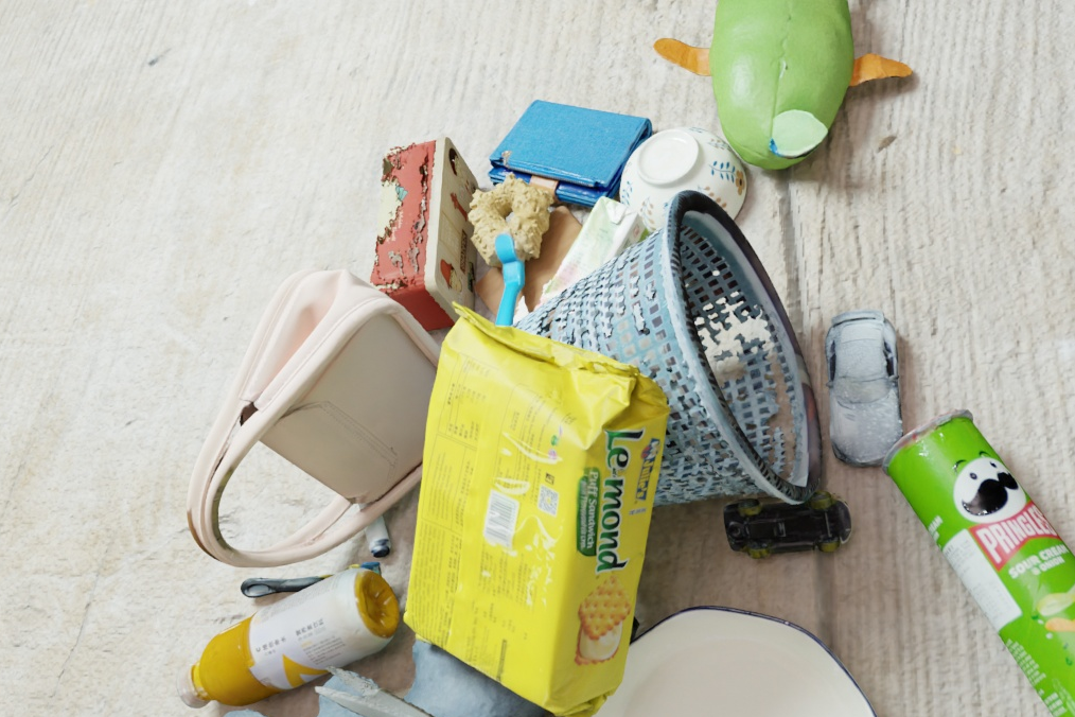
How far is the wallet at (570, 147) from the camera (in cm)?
91.6
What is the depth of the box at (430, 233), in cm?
89.5
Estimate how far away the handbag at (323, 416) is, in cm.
76.2
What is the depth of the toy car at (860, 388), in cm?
72.7
